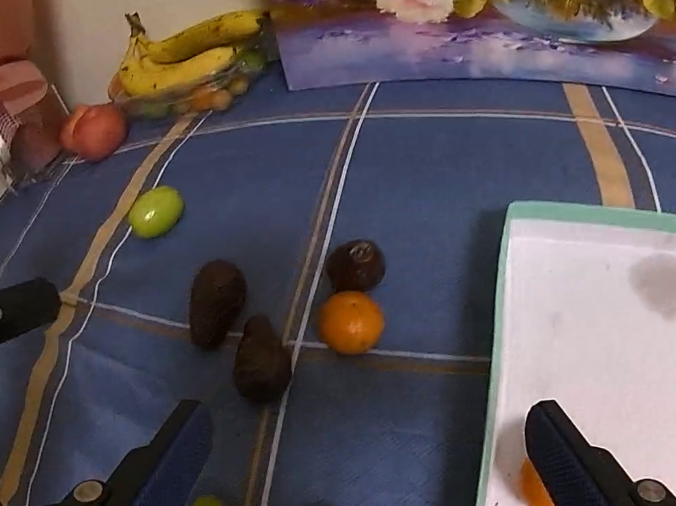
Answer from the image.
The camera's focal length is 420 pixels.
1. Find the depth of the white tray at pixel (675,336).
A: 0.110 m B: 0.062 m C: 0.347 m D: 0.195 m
D
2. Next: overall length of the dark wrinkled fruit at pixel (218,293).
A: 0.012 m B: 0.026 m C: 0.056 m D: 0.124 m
C
